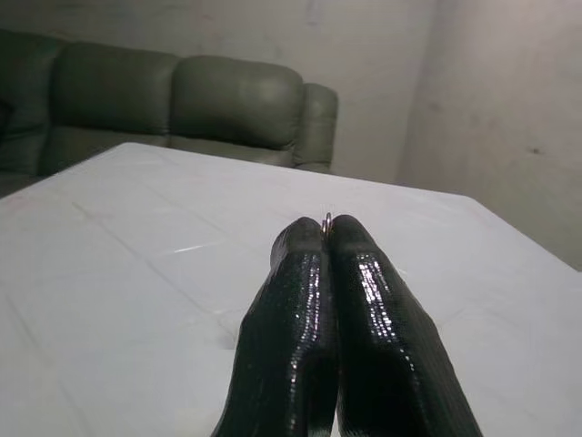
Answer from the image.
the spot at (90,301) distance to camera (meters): 0.294
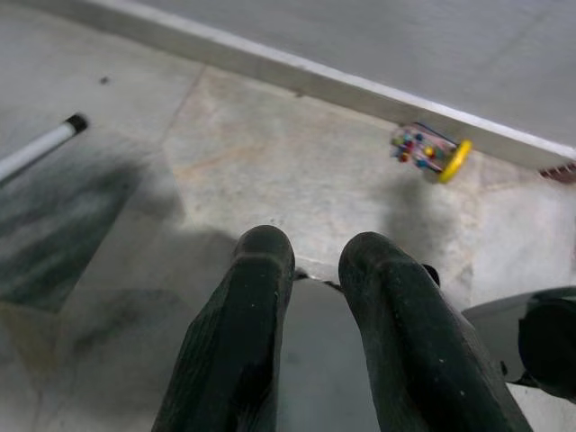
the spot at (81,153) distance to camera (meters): 0.608
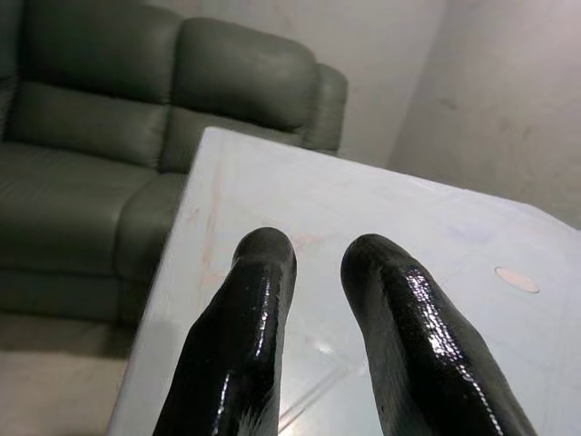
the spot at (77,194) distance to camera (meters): 0.896
